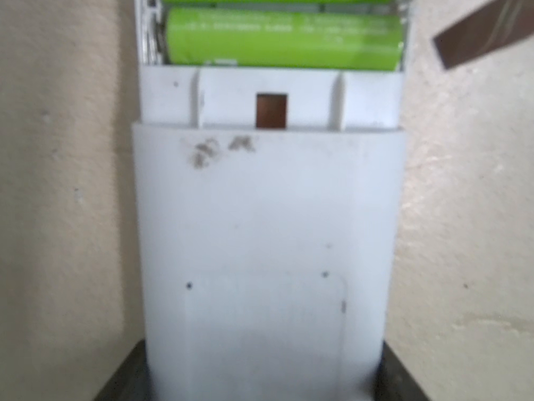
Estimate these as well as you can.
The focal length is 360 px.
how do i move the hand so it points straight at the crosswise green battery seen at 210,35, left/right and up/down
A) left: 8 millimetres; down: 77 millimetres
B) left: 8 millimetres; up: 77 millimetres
B)
